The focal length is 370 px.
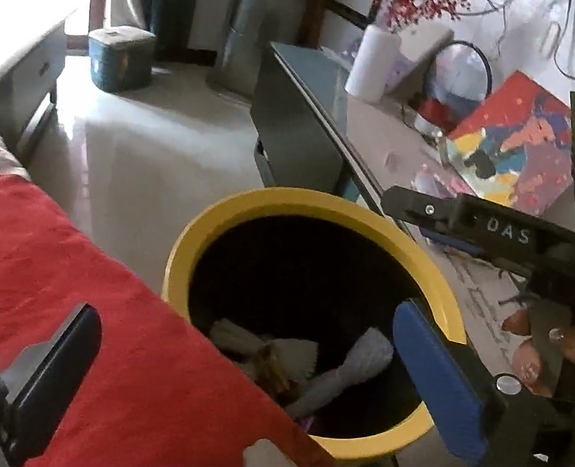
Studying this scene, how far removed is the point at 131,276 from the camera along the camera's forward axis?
18.7cm

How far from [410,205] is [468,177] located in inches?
24.51

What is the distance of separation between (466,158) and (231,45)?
1.26 metres

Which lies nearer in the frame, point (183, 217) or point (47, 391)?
point (47, 391)

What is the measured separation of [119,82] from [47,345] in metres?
1.65

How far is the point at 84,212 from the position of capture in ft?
3.05

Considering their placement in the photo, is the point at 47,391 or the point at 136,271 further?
the point at 136,271

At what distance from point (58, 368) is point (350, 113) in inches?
32.33

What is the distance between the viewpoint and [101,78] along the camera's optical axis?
1382mm

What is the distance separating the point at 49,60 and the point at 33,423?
51.70 inches

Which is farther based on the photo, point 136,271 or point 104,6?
point 104,6

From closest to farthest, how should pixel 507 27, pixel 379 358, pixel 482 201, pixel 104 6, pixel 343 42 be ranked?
pixel 482 201
pixel 379 358
pixel 507 27
pixel 343 42
pixel 104 6

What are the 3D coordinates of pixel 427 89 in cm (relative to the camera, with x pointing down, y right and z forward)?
(-40.6, 41.7, 96.3)

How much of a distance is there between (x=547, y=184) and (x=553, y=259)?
0.61 meters

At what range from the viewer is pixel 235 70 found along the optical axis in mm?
1623

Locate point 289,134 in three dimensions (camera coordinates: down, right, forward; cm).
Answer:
(-25.7, 0.8, 94.8)

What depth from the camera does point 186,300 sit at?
25.6 cm

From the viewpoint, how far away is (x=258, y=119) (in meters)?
1.19

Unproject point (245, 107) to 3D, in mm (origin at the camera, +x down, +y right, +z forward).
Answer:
(-578, -188, 1632)

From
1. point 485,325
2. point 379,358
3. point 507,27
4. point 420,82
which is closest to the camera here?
point 379,358

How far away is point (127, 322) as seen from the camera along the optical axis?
160 millimetres

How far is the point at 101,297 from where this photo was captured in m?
0.16

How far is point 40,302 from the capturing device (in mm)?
148
